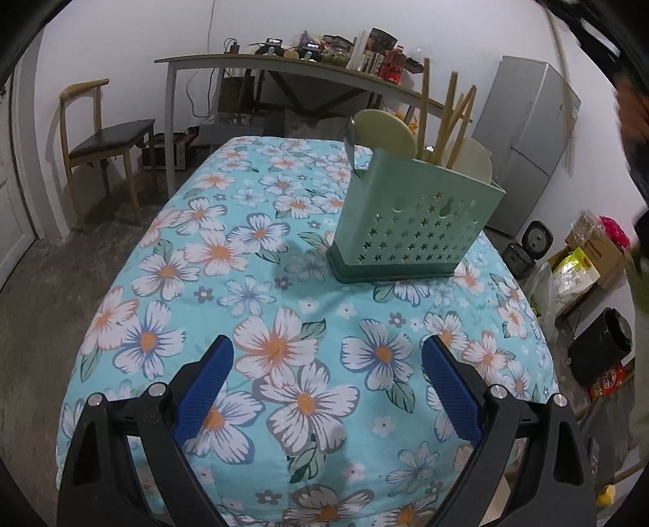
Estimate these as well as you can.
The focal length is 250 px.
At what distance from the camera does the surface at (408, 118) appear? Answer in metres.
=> Around 1.175 m
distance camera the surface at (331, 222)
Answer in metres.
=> Around 0.329 m
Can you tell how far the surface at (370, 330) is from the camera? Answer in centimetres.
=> Around 22.1 cm
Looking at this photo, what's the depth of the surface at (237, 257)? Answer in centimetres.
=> Around 24.5 cm
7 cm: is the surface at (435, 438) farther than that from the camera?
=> Yep
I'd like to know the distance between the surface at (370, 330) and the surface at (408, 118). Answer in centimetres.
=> Around 140.5 cm
